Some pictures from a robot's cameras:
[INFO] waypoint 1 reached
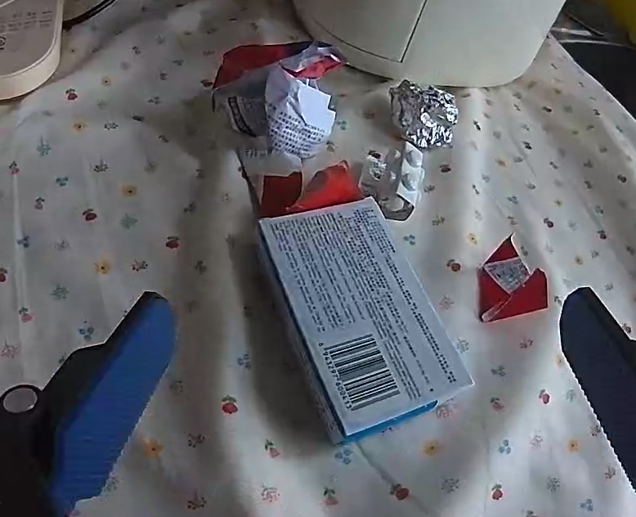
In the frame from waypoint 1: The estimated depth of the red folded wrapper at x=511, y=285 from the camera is 10.3 inches.
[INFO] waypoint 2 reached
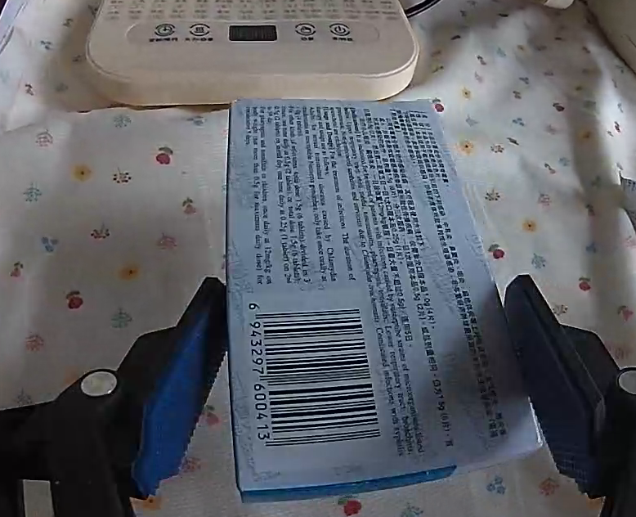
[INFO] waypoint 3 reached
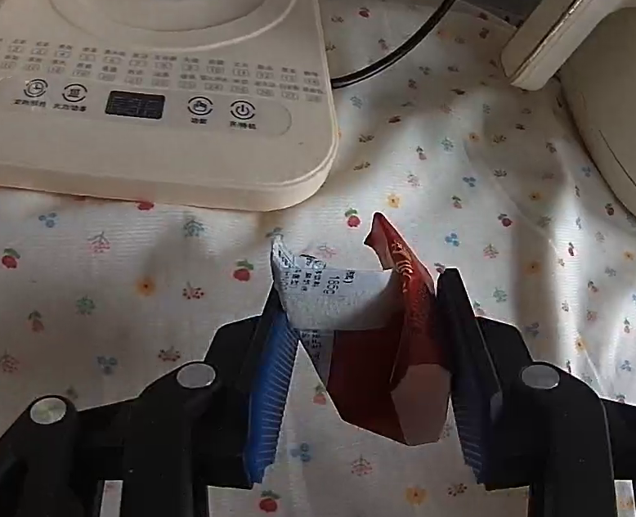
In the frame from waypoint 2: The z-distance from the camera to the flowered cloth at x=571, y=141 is 9.9 inches.
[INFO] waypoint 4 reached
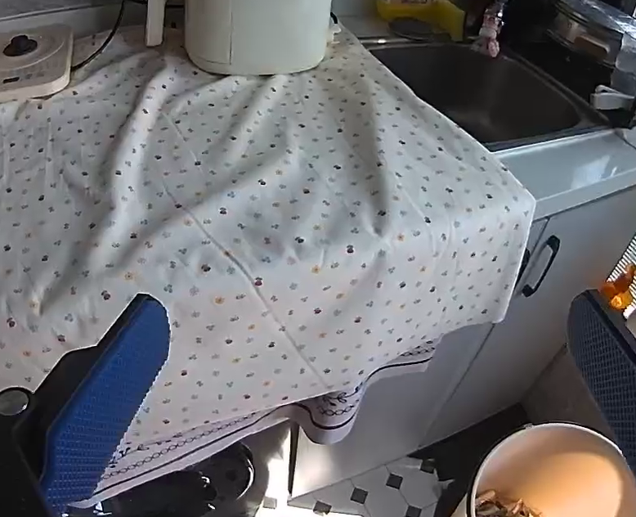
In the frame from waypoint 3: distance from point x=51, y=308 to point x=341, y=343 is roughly 4.5 inches
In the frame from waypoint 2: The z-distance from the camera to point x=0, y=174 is 7.1 inches.
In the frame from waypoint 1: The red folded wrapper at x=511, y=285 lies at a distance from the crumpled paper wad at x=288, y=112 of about 6.0 inches.
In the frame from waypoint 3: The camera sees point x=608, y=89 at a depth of 10.2 inches.
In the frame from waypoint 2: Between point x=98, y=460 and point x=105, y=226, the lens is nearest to point x=98, y=460.
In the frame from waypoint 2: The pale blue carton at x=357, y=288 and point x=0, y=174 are 6.5 inches apart.
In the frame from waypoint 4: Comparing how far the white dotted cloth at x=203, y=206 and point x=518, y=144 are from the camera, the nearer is the white dotted cloth at x=203, y=206.
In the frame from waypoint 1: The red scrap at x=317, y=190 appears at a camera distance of 9.2 inches.
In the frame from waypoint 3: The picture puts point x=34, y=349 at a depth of 6.1 inches.
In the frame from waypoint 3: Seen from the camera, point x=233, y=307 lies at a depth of 7.2 inches.
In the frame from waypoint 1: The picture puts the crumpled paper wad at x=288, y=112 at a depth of 9.7 inches.
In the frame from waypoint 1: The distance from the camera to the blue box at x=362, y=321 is 8.2 inches.
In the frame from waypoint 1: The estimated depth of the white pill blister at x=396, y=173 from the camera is 10.3 inches.
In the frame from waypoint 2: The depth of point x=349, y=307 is 4.3 inches.
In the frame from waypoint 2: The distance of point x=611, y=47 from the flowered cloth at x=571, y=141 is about 4.7 inches.
